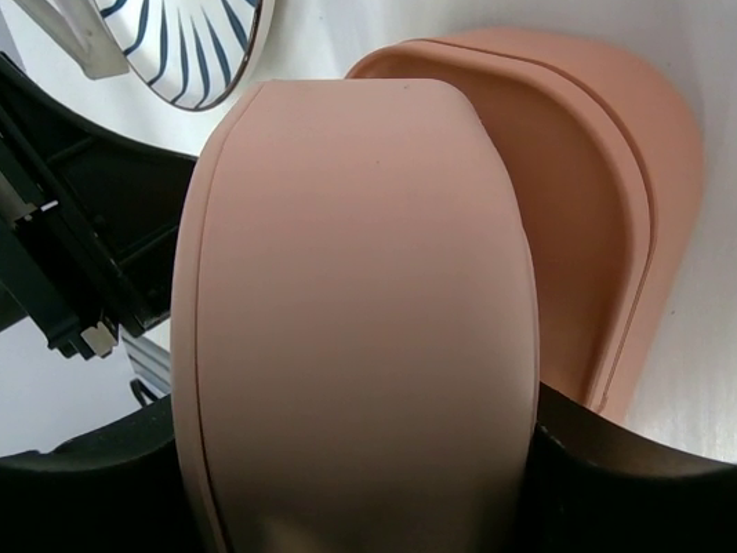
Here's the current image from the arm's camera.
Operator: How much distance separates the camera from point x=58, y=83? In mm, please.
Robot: 521 millimeters.
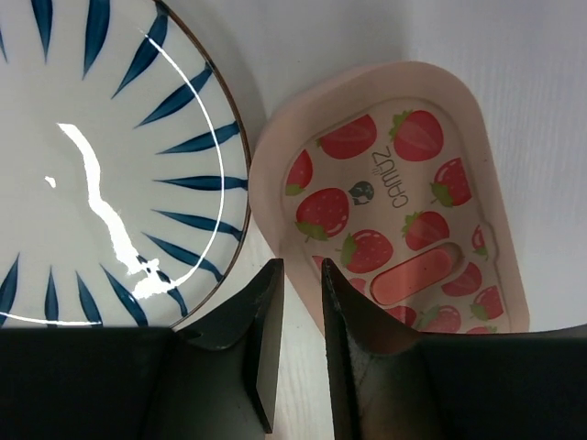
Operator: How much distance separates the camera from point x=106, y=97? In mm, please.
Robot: 162 millimeters.
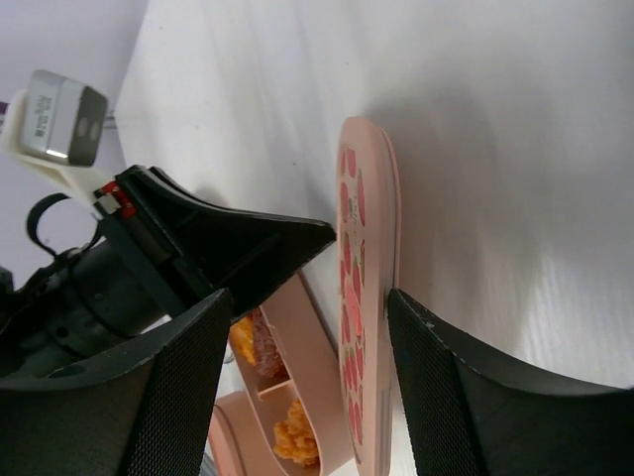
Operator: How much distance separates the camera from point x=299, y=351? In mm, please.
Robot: 268 millimeters.
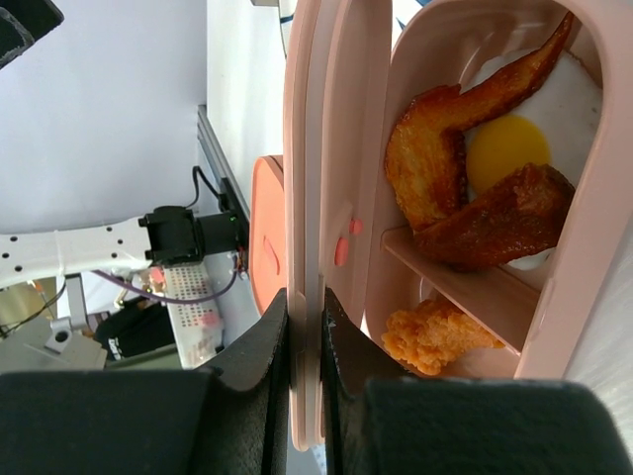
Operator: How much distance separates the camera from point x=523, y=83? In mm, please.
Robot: 145 millimeters.
